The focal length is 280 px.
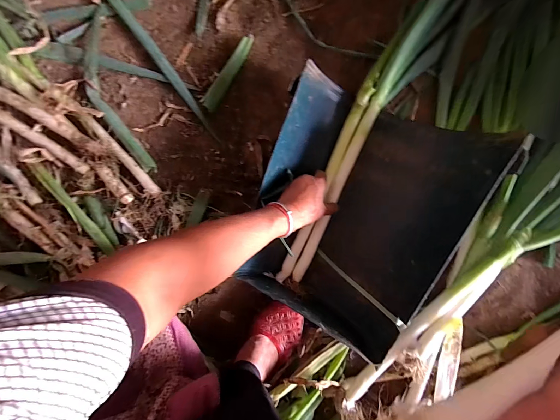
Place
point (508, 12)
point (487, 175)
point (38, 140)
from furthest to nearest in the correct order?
point (38, 140) → point (508, 12) → point (487, 175)

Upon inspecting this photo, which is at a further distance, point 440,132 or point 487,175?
point 440,132

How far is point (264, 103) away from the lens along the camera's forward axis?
540mm

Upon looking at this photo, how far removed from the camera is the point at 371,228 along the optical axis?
0.488m

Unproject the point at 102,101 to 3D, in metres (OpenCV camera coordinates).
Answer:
(-0.352, -0.214, 0.555)

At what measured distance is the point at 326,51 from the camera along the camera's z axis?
20.73 inches

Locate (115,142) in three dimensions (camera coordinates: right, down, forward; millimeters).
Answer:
(-323, -132, 550)

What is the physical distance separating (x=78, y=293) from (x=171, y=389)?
265 mm

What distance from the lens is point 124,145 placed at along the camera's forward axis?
549mm

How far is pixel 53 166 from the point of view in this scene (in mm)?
579

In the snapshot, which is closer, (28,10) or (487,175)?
(487,175)

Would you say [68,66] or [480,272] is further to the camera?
[68,66]

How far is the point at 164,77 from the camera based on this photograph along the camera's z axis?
1.759ft

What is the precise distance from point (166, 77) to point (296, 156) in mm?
298

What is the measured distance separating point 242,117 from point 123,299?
1.377 ft

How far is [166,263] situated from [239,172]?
31.6cm

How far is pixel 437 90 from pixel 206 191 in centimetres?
46.1

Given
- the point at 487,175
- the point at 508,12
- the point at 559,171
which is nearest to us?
the point at 487,175

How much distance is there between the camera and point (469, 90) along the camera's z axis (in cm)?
49.6

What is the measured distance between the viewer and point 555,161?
43.9cm

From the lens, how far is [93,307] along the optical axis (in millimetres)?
181

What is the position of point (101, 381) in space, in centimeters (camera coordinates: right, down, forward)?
(-10.8, 10.3, 16.9)

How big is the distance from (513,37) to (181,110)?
23.87 inches
